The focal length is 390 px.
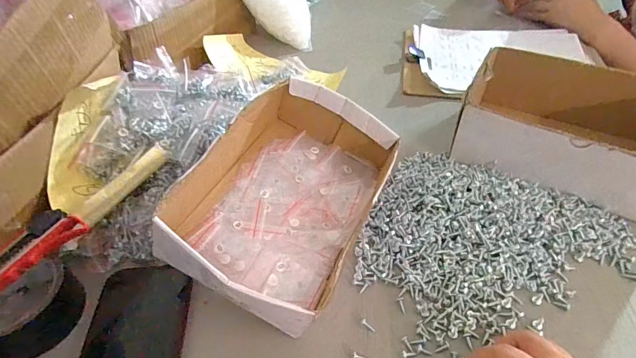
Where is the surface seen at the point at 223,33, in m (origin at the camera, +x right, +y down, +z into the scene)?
(-0.162, -0.249, 0.684)

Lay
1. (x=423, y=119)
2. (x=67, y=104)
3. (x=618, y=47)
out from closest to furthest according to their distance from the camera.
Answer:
1. (x=67, y=104)
2. (x=423, y=119)
3. (x=618, y=47)

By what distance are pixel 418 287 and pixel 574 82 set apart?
0.38 m

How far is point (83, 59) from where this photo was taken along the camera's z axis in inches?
17.60

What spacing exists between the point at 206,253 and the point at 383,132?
23.4 centimetres

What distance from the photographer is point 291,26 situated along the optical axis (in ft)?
2.36

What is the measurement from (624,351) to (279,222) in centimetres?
33.5

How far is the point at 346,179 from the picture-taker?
45.9 centimetres

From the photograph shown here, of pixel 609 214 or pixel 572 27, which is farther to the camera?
pixel 572 27

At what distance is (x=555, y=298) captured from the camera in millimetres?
367

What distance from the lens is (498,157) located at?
0.50 metres

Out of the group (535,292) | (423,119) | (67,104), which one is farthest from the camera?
(423,119)

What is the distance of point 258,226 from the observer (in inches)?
15.63

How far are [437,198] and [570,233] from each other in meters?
0.14

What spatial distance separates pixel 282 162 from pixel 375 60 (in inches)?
14.10

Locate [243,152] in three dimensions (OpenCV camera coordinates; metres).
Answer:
(-0.084, -0.029, 0.447)

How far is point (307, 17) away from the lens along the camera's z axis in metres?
0.76

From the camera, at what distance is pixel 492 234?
0.39 metres

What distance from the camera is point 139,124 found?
1.537 ft

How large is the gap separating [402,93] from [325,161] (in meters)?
0.23

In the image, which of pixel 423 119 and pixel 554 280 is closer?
pixel 554 280

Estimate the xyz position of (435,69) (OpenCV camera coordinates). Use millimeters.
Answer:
(202, -188, 671)
